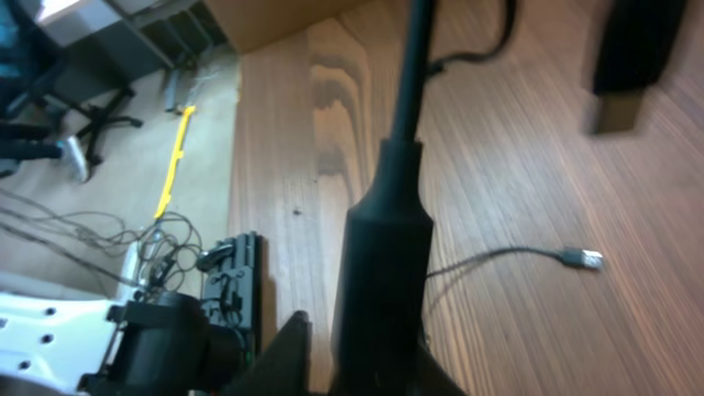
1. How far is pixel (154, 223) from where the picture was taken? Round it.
1.69 m
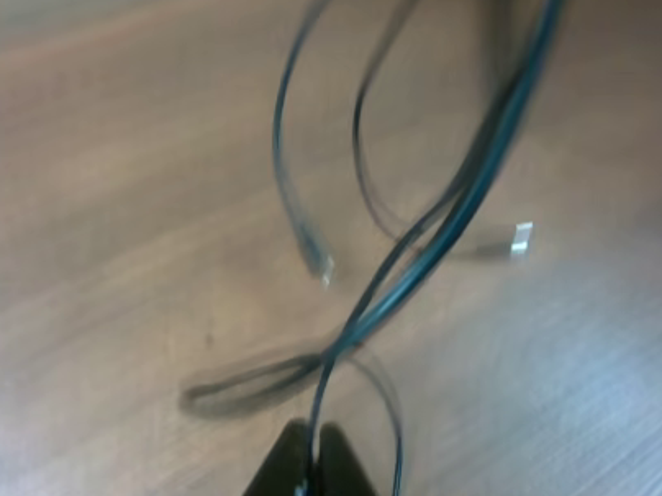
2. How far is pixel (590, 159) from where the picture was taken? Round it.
0.44 m
